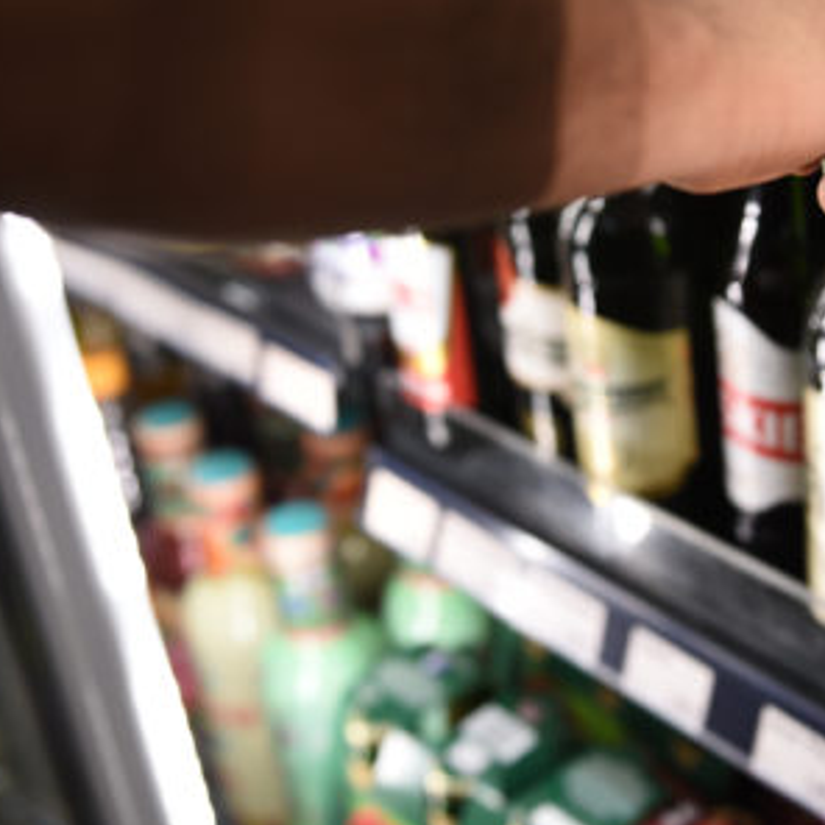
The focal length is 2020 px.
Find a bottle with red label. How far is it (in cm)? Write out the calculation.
Position in the image: (767, 366)
Edge pixels: (762, 558), (776, 179)
Span in the image = √((776 - 762)² + (558 - 179)²) = 379 px
Actual span ≈ 15.7 cm
Depth = focal length × actual span / span in the image = 2020 × 15.7 / 379 = 83.7 cm
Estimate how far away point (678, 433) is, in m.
0.88
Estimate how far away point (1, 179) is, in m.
0.45
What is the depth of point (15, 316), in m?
1.08
